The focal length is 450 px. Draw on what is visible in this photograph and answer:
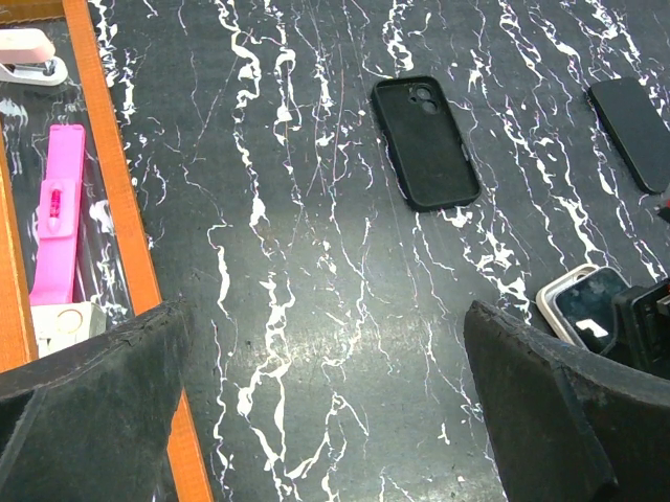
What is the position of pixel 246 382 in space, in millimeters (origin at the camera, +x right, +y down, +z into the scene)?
(-69, 102, 350)

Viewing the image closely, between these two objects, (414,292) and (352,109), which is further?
(352,109)

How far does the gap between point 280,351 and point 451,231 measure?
196 millimetres

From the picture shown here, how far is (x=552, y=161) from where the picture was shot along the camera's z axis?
482 millimetres

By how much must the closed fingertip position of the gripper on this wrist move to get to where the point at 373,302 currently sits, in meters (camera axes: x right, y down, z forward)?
(0.035, 0.026, 0.242)

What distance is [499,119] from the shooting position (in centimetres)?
49.2

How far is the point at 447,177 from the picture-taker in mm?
448

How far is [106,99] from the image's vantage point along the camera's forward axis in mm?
394

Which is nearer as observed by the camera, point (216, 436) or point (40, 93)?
point (216, 436)

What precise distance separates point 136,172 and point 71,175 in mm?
54

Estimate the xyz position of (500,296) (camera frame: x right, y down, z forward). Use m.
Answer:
(0.152, 0.042, 0.413)

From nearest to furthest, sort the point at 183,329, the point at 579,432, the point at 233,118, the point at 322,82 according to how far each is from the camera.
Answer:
the point at 579,432, the point at 183,329, the point at 233,118, the point at 322,82

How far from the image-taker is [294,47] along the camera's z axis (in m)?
0.481

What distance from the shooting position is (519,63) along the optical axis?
0.529m

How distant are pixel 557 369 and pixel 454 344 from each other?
31.3 cm

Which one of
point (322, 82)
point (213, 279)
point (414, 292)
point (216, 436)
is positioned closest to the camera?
point (216, 436)

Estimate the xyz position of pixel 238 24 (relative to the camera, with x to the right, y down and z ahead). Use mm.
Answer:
(-103, -241, 480)

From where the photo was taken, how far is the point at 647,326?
0.942 feet

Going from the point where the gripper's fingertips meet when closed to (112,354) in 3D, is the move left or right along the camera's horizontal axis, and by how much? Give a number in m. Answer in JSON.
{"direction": "left", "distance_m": 0.045}

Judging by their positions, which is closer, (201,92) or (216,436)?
(216,436)

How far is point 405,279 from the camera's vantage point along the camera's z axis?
0.404m

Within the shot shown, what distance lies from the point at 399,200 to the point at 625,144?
0.919 ft

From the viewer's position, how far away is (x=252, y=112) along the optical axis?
0.443 m

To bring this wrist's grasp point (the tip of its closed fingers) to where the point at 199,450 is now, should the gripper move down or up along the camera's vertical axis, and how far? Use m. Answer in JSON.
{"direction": "down", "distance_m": 0.119}

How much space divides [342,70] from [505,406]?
1.426 ft

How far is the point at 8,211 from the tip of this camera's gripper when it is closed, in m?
0.167

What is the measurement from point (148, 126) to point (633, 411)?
1.436ft
